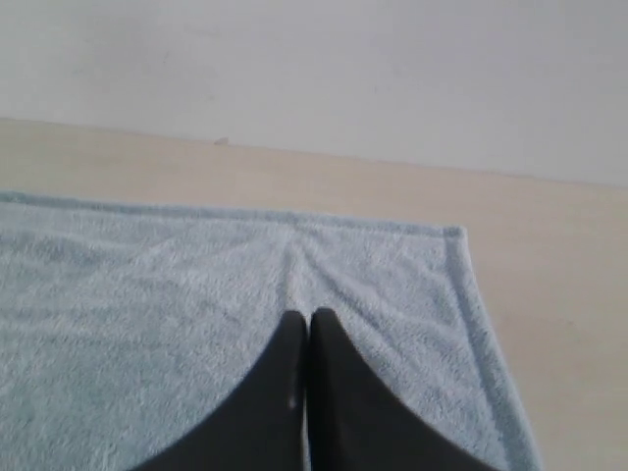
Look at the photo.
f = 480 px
the point at column 459, row 239 depth from viewpoint - 51.3 centimeters
the point at column 392, row 352 depth from viewpoint - 37.1 centimeters
the point at column 340, row 16 depth from viewpoint - 57.5 centimeters
the point at column 334, row 131 depth from viewpoint - 67.2 centimeters
the point at column 445, row 208 depth from viewpoint - 58.3 centimeters
the point at column 433, row 134 depth from viewpoint - 65.3 centimeters
